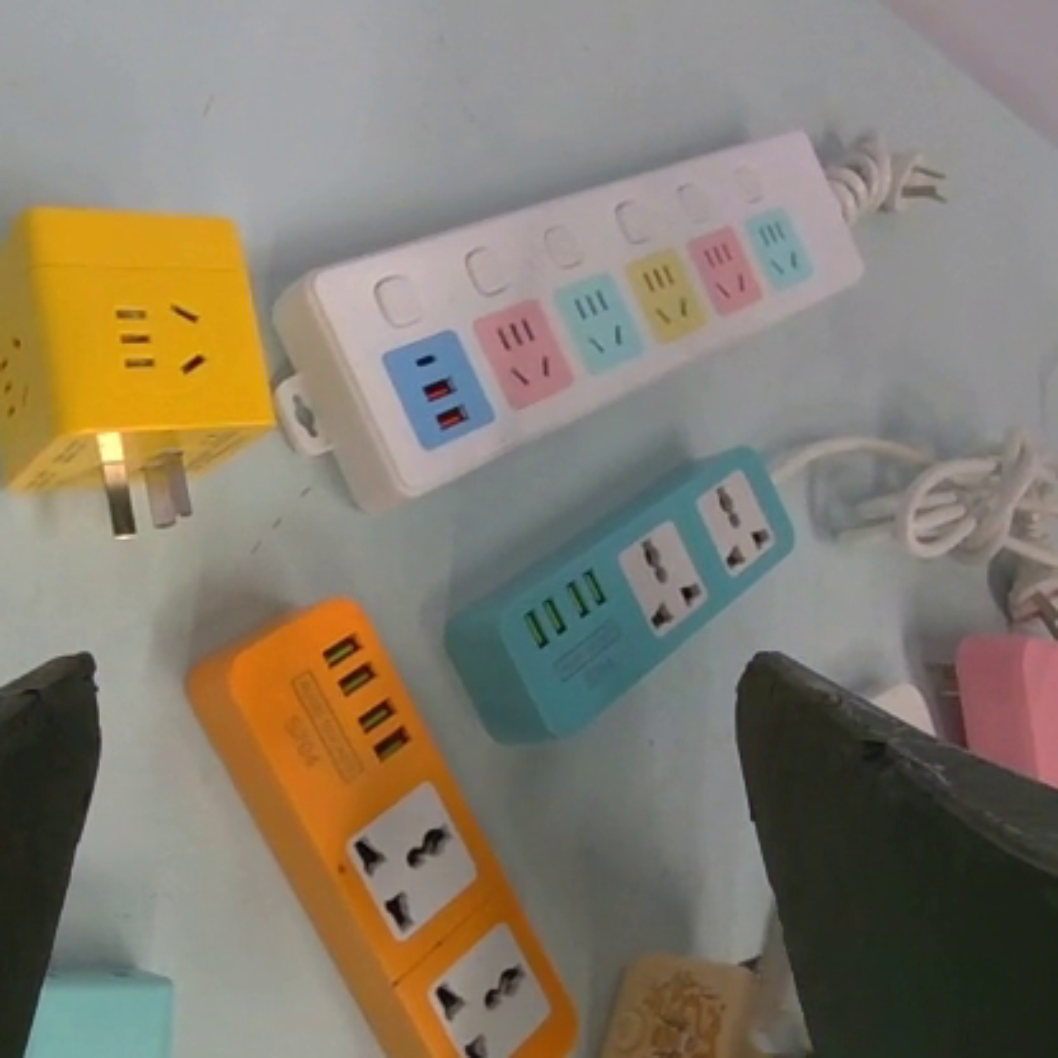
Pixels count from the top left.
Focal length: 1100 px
the orange power strip at (301, 698) distance to camera - 306 mm
the teal power strip at (555, 644)_width - 53 mm
proximity winner the teal power strip at (555, 644) vs the yellow cube plug at (113, 296) - the yellow cube plug
